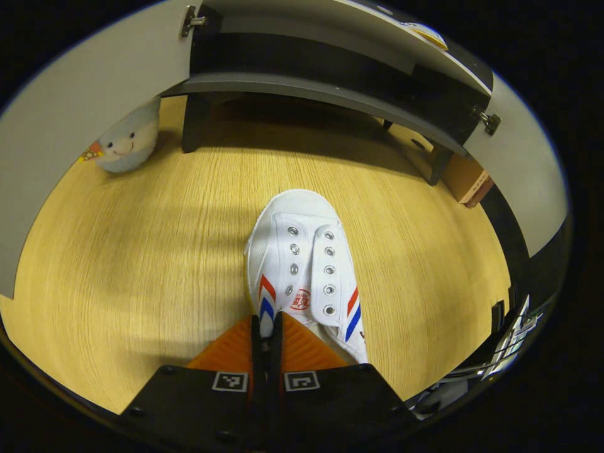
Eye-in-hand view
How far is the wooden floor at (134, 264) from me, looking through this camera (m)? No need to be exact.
0.14
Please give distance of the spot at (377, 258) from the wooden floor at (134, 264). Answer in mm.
271
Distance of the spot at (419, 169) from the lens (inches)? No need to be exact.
17
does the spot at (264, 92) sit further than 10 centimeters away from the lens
yes
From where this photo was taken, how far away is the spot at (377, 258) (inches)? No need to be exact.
9
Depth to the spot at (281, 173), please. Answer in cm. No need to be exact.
27
